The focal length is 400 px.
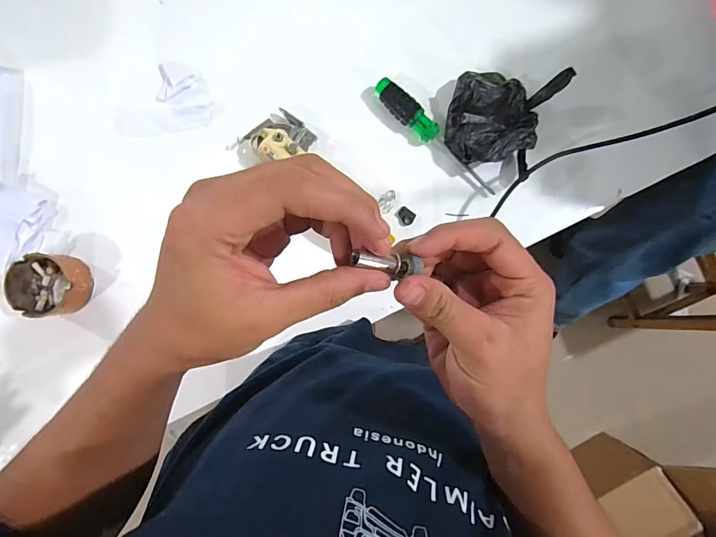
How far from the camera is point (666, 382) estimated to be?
1.430 m

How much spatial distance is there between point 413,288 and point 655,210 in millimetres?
728

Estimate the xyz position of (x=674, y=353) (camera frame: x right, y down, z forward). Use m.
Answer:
(1.096, 0.296, 1.400)

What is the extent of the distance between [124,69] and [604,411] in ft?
5.521

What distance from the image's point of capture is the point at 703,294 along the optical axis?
1.296 m

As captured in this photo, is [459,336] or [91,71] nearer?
[459,336]

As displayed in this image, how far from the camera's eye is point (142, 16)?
569 mm

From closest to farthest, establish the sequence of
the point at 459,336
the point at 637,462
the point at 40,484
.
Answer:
1. the point at 459,336
2. the point at 40,484
3. the point at 637,462

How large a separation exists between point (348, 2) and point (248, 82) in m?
0.201

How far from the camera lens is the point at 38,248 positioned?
0.560m

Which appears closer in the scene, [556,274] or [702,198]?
[702,198]

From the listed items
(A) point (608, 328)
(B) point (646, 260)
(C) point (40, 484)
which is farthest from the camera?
(A) point (608, 328)

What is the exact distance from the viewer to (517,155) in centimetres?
57.2

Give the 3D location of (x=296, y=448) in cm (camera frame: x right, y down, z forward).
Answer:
(-4.0, 11.8, 26.6)

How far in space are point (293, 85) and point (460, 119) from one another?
244 millimetres

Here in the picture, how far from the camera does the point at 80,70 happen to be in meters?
0.570

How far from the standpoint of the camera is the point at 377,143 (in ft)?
1.920

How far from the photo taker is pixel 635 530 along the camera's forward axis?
3.738ft

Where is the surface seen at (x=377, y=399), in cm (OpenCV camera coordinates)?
(1.6, 11.1, 34.4)

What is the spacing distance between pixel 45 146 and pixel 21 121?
4.7 cm

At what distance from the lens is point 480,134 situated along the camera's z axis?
1.816 feet

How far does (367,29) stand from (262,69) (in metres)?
0.169
